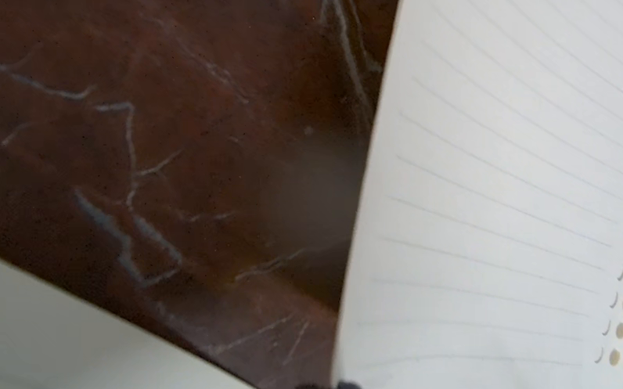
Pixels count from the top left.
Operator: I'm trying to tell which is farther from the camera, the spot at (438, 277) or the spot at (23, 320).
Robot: spot at (438, 277)
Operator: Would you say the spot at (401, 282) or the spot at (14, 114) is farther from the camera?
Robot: spot at (401, 282)
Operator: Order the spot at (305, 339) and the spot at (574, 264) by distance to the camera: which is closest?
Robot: spot at (305, 339)
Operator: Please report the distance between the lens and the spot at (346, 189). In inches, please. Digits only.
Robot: 5.0
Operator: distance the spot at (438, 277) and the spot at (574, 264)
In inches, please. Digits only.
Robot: 2.5
